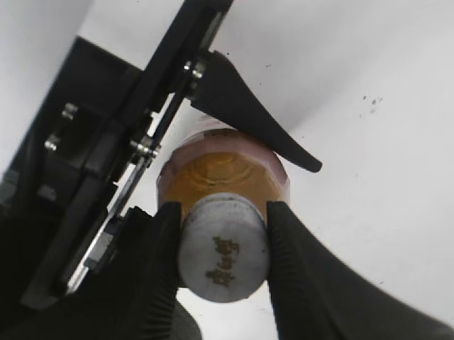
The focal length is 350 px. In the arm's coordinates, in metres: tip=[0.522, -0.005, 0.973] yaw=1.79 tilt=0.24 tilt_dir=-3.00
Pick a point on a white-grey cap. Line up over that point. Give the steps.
White-grey cap: at (223, 248)
Going straight down, the gripper lands at: (225, 229)
Gap right in the picture: about -0.001 m
Gap up in the picture: about 0.002 m
Picture right, in the arm's axes = (cos(yaw), sin(yaw)) = (cos(1.79), sin(1.79)) = (-0.217, 0.976)
Picture up, in the arm's axes = (-sin(yaw), cos(yaw)) = (-0.976, -0.217)
Move = gap right * picture right + gap up * picture up = -0.001 * (-0.217, 0.976) + 0.002 * (-0.976, -0.217) = (-0.002, -0.001) m
Goal = tip + move = (0.522, -0.005) + (-0.002, -0.001) = (0.520, -0.006) m
Length of the move = sqrt((-0.002)^2 + (-0.001)^2) = 0.002 m
Lined up already (within 0.02 m)? 0.002 < 0.02, so yes
